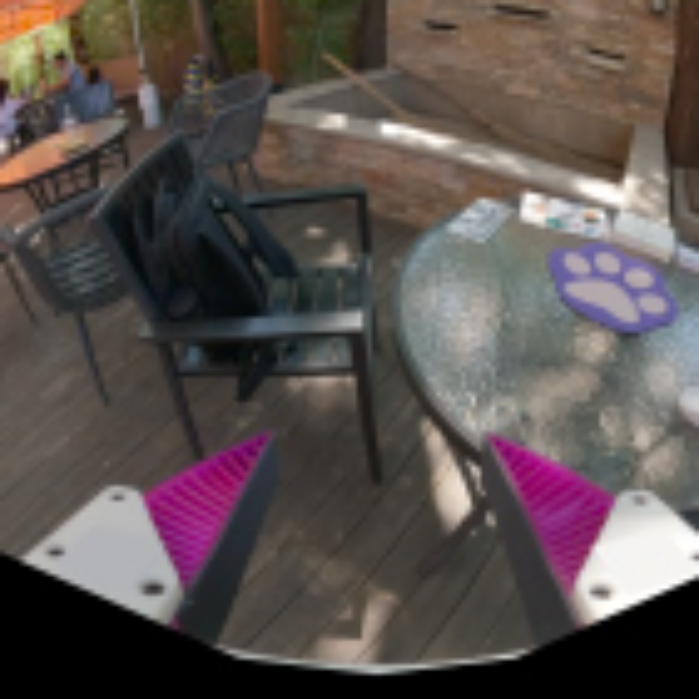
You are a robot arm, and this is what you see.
From where the picture was taken, point [121, 12] is about 3.76 m away.
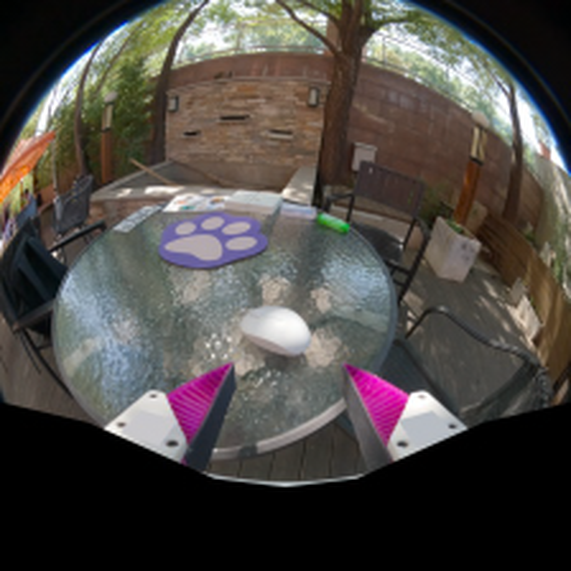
From where the picture was taken, point [184, 138] is about 2.78 m away.
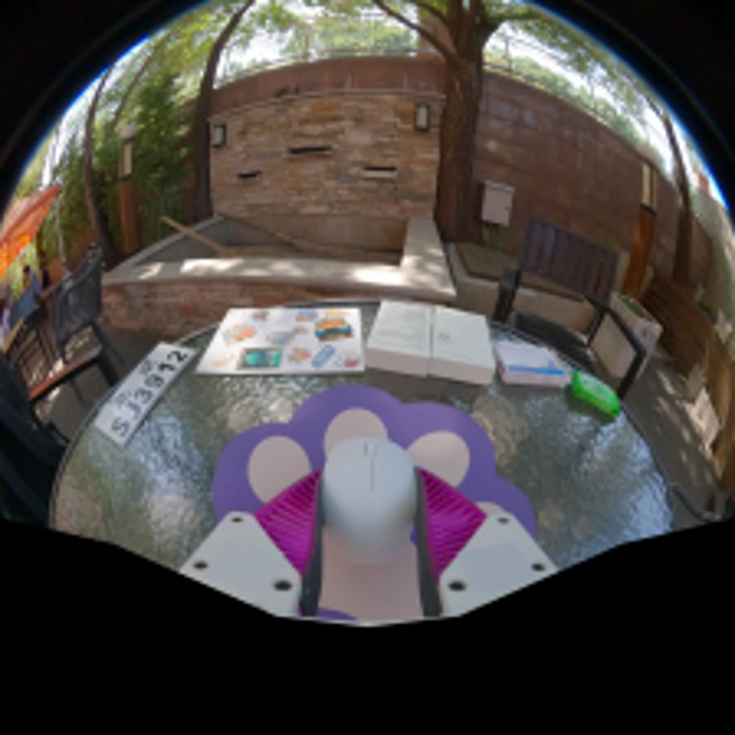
From where the picture was taken, point [444, 434] is about 0.26 m away.
